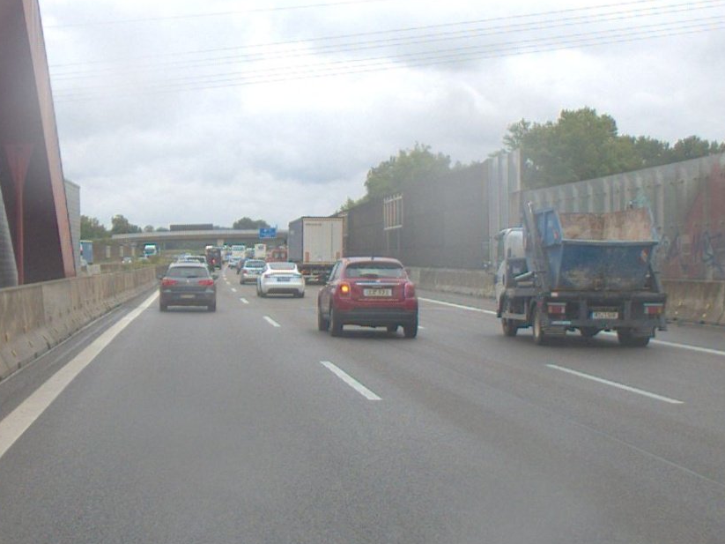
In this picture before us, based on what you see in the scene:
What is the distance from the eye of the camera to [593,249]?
2611 centimetres

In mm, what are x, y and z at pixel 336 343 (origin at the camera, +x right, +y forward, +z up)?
(-500, 26522, -1255)

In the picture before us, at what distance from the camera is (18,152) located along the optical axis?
3342cm

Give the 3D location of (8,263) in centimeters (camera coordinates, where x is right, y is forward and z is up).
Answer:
(-1006, 3966, 23)

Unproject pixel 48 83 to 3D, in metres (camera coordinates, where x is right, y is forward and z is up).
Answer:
(-7.49, 33.37, 4.29)

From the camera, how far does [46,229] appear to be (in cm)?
3681

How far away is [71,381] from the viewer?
57.5 feet

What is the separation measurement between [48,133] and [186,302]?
29.6 feet

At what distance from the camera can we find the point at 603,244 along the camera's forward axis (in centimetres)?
2608

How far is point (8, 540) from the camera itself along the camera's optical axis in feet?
24.8

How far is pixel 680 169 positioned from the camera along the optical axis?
41672mm

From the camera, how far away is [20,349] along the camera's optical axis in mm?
18887

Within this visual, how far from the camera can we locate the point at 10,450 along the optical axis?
36.6 feet
